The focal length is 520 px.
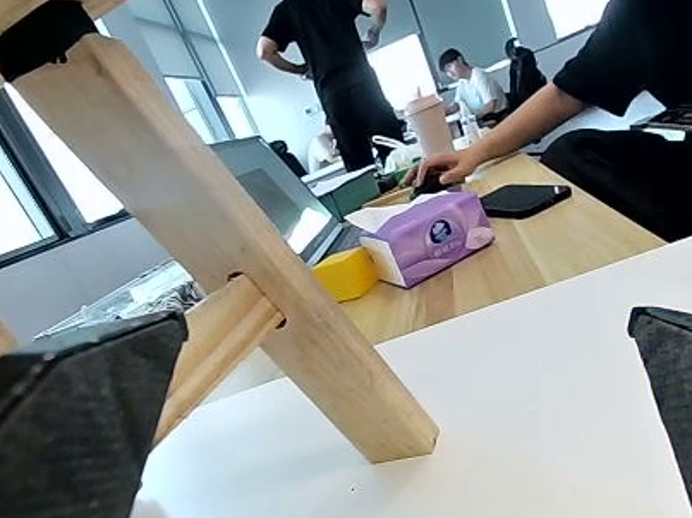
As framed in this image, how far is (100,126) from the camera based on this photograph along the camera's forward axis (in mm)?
201

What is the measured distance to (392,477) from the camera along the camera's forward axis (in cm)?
24.9

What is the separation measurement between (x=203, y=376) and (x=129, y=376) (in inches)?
3.62

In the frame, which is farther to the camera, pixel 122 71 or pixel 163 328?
pixel 122 71

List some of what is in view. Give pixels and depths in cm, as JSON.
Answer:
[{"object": "crossbar", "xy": [227, 331], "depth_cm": 19.6}]

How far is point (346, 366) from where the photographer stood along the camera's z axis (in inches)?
9.38

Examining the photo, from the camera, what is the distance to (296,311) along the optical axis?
0.746 feet

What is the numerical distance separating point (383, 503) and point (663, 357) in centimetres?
18.2

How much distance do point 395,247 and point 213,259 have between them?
334mm

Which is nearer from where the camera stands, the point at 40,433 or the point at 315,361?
the point at 40,433

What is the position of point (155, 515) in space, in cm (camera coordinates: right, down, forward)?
(-11.3, 15.4, 31.4)

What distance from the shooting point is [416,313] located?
500 millimetres

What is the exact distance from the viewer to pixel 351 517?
235 millimetres

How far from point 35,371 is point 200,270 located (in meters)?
0.16

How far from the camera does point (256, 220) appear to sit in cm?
21.8

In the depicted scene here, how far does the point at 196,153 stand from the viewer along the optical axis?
0.683ft

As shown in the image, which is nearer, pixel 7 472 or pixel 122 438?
pixel 7 472

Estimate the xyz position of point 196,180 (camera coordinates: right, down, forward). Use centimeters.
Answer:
(-5.5, -2.9, 20.6)
